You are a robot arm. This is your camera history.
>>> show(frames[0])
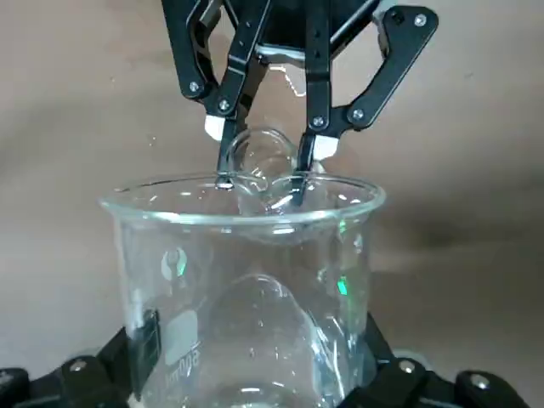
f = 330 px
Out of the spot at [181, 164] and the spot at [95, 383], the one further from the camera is the spot at [181, 164].
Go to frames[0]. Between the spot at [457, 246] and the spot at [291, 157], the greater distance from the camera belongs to the spot at [457, 246].
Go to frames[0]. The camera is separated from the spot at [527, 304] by 0.316 m.
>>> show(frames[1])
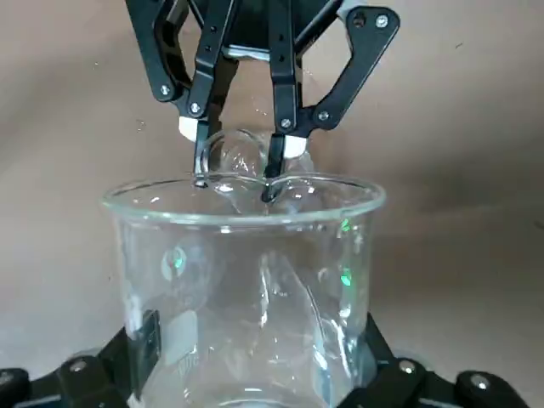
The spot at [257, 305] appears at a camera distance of 0.222 m.
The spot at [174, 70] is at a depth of 0.178 m.
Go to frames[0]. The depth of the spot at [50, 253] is 0.346 m.
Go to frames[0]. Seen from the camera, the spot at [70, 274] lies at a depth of 0.342 m.
